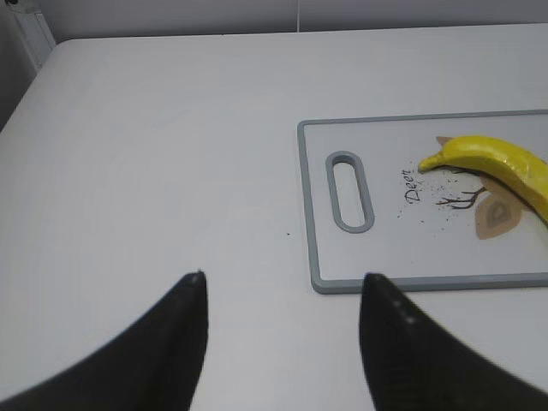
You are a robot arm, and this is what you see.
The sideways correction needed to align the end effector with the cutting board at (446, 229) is 6 inches to the right.
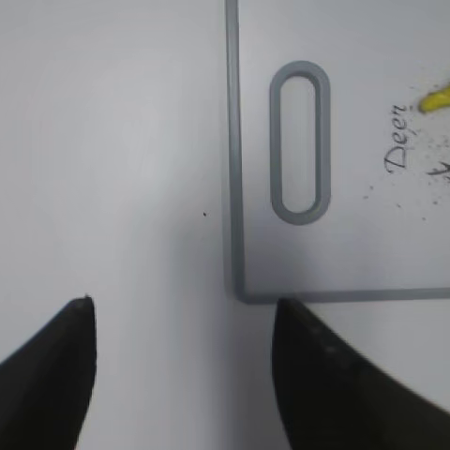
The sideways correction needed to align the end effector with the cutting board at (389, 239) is 6 inches to the right.
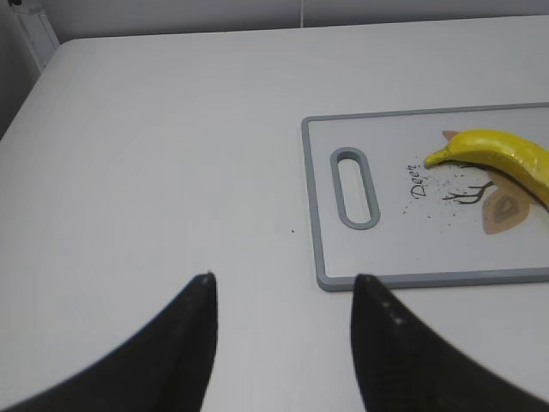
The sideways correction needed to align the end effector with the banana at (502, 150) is 9 inches to the right.
